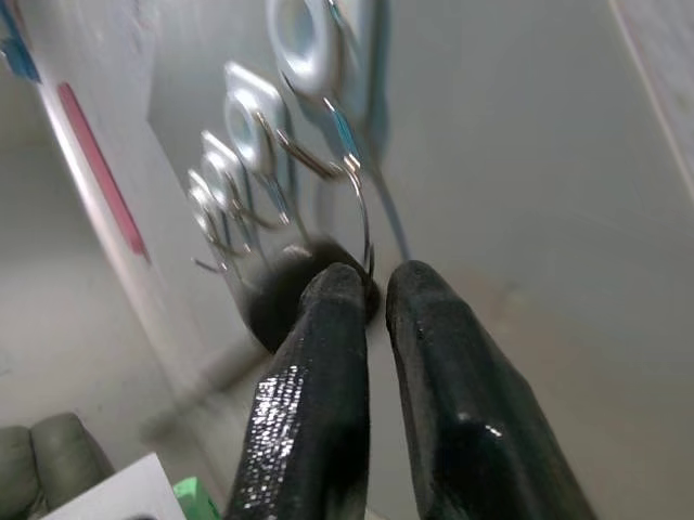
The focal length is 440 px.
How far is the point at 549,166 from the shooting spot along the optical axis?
77 millimetres

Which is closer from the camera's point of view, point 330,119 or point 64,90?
point 330,119

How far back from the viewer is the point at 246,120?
6.19 inches

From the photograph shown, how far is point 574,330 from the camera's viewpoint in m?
0.083

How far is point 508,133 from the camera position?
81 millimetres

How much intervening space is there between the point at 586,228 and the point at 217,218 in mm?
218

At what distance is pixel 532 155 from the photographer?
79mm

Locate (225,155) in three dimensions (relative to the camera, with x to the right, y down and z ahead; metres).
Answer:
(-0.053, -0.047, 0.200)

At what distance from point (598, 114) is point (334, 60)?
0.066 m

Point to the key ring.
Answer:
(363, 222)

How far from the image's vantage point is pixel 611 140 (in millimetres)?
67

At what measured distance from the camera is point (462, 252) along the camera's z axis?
0.100 meters

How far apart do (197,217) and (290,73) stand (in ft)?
0.579

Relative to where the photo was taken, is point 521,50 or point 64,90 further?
point 64,90

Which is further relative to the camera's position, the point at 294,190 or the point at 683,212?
the point at 294,190

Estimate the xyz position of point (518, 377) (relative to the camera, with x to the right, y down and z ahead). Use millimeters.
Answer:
(29, 20, 72)

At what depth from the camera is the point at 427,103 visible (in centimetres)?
9.4
